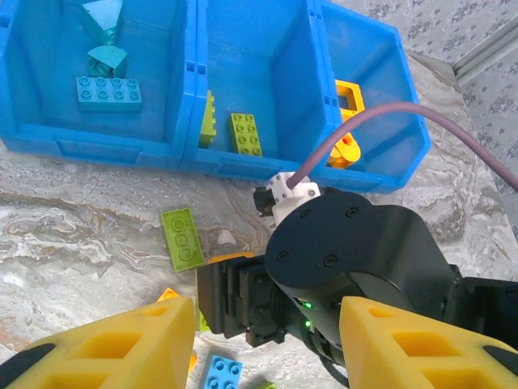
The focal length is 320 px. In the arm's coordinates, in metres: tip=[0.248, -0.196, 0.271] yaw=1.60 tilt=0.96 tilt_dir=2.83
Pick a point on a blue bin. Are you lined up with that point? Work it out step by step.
Blue bin: pixel (113, 150)
Spot straight below the gripper: (154, 332)
Offset right in the image ≈ -0.065 m
Offset up in the image ≈ 0.157 m
Image right, in the arm's axes = (cos(yaw), sin(yaw)) = (cos(1.60), sin(1.60)) = (-0.029, 1.000)
Image up, in the arm's axes = (-sin(yaw), cos(yaw)) = (-1.000, -0.029)
Move = offset right · image right + offset up · image up = -0.065 · (-0.029, 1.000) + 0.157 · (-1.000, -0.029) = (-0.155, -0.070) m
Target = tip + move = (0.248, -0.196) + (-0.155, -0.070) = (0.093, -0.266) m
Length of the move = √((-0.155)² + (-0.070)²) = 0.170 m
Lined up (within 0.02 m)? 0.170 ≥ 0.02, so no
